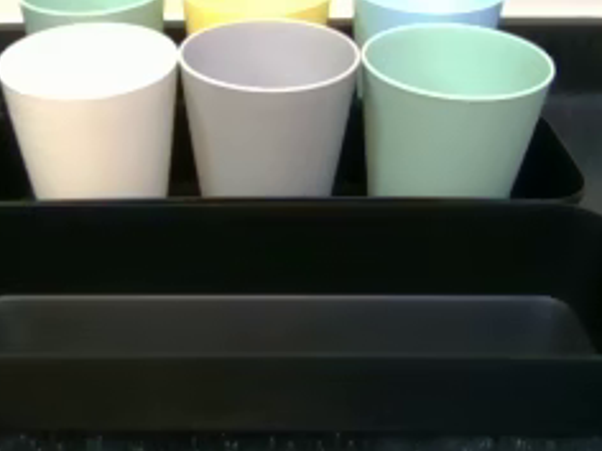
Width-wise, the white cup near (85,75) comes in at 68 mm.
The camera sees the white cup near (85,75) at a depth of 377 mm.
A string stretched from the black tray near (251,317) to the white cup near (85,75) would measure 134 mm.
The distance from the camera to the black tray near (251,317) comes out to 341 mm.
